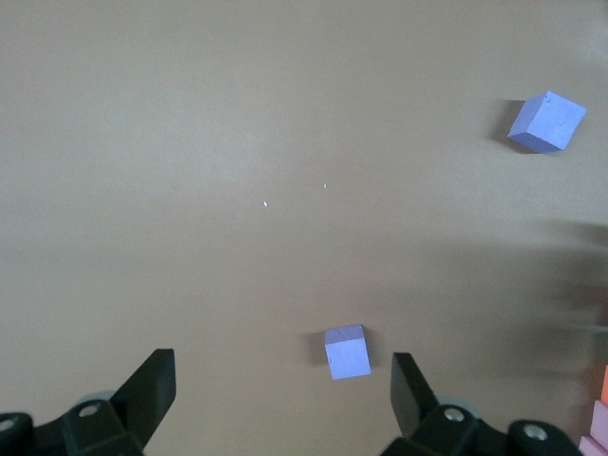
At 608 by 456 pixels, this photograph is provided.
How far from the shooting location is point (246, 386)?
63.4cm

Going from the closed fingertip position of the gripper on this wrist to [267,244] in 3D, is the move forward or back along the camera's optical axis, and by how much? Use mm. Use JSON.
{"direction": "forward", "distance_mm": 440}

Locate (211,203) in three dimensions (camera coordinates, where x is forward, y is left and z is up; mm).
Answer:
(601, 156, 46)

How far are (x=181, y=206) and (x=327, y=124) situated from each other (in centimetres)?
27.0

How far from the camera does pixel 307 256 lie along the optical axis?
60.4cm

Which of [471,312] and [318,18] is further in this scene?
[471,312]

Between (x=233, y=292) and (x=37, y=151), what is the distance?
399 mm

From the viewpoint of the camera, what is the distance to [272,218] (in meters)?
0.600

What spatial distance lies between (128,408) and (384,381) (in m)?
0.576

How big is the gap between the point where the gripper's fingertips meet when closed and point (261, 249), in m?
0.448

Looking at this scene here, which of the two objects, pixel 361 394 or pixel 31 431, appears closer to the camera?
pixel 31 431

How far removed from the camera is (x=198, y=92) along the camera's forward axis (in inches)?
22.92

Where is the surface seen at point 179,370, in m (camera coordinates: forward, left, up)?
(0.637, 0.222, -0.240)

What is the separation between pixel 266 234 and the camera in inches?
23.73

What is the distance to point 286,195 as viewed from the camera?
594mm

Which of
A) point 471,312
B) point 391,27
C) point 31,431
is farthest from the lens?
point 471,312

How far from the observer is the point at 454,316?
1.981 ft

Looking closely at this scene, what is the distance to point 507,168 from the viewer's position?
1.882ft

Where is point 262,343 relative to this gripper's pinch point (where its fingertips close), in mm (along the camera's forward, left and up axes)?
(460, 65, -127)

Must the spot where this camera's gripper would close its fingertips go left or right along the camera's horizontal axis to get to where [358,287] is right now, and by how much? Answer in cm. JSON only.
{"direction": "right", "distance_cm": 9.5}

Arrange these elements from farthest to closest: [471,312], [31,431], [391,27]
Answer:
[471,312], [391,27], [31,431]

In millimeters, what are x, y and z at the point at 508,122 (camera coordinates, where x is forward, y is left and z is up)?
(566, -312, 170)

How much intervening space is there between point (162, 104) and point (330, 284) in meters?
0.396

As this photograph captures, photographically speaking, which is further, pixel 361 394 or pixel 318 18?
pixel 361 394

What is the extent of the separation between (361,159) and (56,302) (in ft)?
1.885

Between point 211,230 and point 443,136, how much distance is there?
39.9 centimetres

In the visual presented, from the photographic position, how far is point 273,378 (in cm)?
63.0
